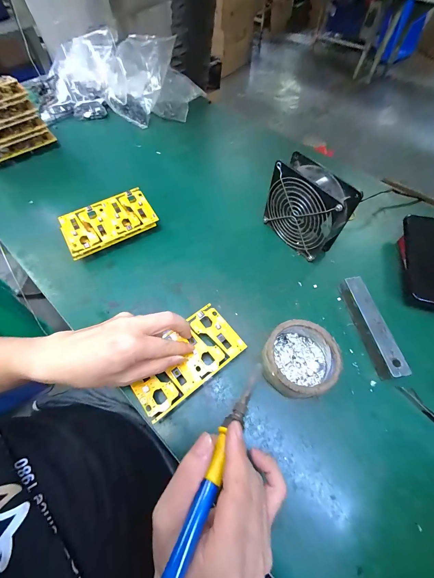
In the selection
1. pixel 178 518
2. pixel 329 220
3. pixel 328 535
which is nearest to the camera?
pixel 178 518

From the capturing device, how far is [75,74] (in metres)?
0.649

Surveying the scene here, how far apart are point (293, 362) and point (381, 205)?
1.200ft

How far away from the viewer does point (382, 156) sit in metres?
1.867

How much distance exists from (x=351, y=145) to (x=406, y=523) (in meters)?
2.338

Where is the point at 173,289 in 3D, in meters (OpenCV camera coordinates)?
(-0.068, 0.001, 0.375)

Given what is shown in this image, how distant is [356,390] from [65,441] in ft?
1.249

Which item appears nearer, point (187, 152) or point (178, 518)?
point (178, 518)

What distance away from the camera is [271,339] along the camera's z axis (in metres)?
0.295

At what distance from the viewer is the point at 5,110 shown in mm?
469

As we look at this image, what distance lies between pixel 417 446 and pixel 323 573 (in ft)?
0.529

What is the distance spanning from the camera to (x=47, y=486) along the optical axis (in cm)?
26.8

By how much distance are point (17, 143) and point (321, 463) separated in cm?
76.6

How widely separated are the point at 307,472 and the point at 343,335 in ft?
0.565

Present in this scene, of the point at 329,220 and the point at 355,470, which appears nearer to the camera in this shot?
the point at 355,470

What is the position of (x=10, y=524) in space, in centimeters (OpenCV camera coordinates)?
(-17.3, 19.7, 20.4)

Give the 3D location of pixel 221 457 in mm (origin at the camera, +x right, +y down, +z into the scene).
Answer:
(3, 137, 198)

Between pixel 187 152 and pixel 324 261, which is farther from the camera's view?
pixel 187 152

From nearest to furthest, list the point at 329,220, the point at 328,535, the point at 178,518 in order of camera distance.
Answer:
1. the point at 178,518
2. the point at 328,535
3. the point at 329,220

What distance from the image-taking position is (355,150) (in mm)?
1938

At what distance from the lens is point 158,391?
28.7cm

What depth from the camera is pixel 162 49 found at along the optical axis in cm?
55.1

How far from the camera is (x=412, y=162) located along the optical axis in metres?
1.779
